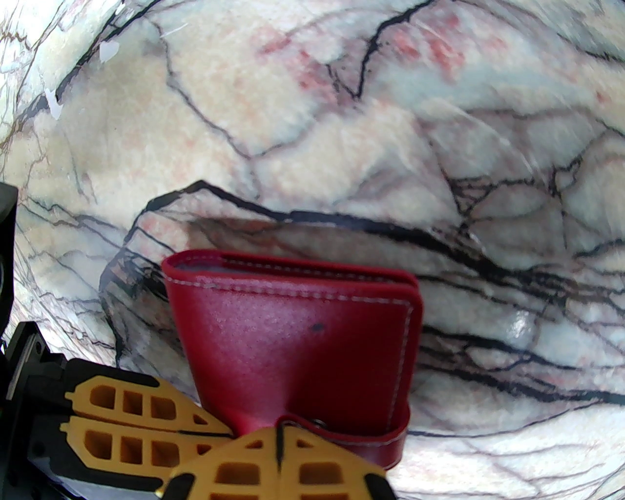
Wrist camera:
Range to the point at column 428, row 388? 3.4 inches.
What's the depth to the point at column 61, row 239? 6.1 inches.
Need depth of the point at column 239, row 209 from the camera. 3.7 inches.
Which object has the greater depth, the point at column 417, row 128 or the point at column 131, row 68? The point at column 131, row 68.
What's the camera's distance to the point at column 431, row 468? 3.7 inches.
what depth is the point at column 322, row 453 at 2.7 inches.
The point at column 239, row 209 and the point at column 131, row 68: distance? 2.8 inches.
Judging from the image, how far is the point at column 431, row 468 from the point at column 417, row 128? 4.7 inches.
